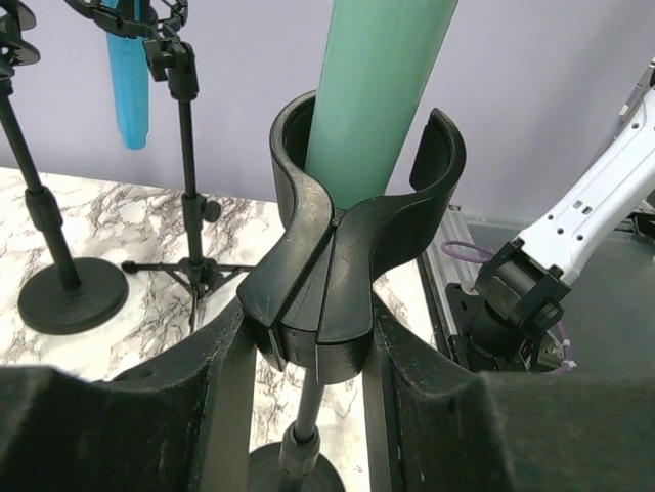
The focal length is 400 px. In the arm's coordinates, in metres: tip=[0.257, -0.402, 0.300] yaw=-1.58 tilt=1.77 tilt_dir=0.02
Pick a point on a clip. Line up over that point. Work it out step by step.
Clip: pixel (338, 246)
Spot straight below the gripper: (313, 301)
Gap right in the image ≈ 0.003 m
Gap up in the image ≈ -0.013 m (as if seen from straight overhead; perspective puts the point's pixel above the landing spot)
Image right, in the arm's axes = (cos(yaw), sin(yaw)) = (cos(-1.58), sin(-1.58)) = (-0.009, -1.000)
Image up, in the arm's axes = (-sin(yaw), cos(yaw)) = (1.000, -0.009)
Move = gap right × image right + gap up × image up = 0.003 × (-0.009, -1.000) + (-0.013) × (1.000, -0.009) = (-0.013, -0.003) m
Target = tip + move = (0.257, -0.402) + (-0.013, -0.003) = (0.244, -0.405) m
Length of the move = √((-0.013)² + (-0.003)²) = 0.013 m
Lined up to begin with (within 0.02 m)? 0.013 < 0.02, so yes
